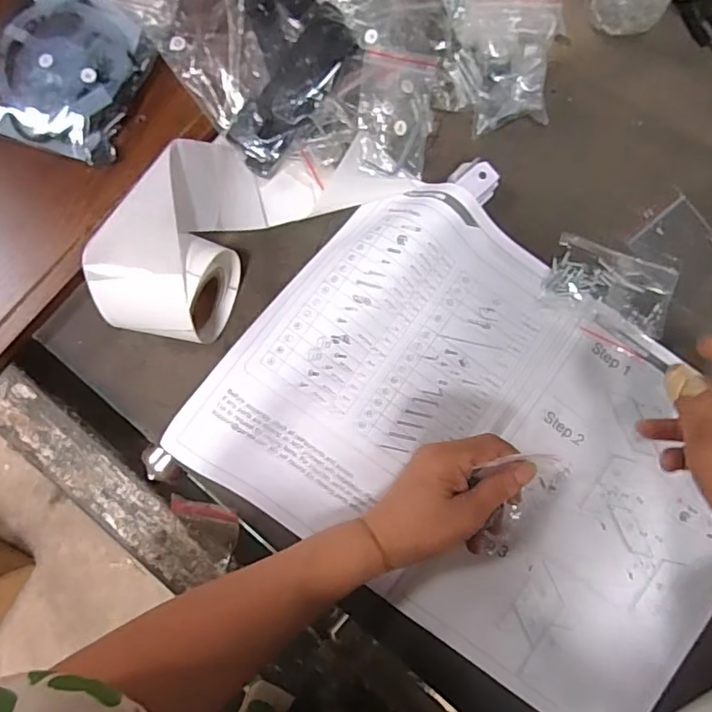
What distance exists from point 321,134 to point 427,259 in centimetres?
13.1

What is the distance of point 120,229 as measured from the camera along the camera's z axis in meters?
0.37

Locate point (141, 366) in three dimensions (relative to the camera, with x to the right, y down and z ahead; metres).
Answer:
(-0.165, 0.009, 0.420)

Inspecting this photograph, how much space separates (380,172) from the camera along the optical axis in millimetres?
435

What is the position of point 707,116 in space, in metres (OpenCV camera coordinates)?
(0.288, -0.194, 0.456)

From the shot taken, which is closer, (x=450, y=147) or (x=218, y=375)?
(x=218, y=375)

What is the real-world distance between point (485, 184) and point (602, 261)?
0.361 ft

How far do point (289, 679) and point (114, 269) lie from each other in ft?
1.05

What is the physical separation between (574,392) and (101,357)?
0.37 m

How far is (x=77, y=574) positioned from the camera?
1306 millimetres

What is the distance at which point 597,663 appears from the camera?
389mm

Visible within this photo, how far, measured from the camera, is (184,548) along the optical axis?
1.332 feet

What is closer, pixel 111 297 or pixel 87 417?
pixel 111 297

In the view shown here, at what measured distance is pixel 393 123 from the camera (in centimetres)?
43.0

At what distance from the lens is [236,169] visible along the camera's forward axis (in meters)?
0.42

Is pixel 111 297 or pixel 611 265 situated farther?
pixel 611 265

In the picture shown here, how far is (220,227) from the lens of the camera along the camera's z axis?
1.353 feet

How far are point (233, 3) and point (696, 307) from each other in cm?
42.9

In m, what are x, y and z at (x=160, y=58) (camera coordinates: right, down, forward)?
(-0.147, -0.222, 0.429)

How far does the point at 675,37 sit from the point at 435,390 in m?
0.35

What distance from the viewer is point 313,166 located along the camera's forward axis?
43.7 cm

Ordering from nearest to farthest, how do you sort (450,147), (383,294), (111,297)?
(111,297) → (383,294) → (450,147)

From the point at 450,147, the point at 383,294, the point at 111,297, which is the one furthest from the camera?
the point at 450,147
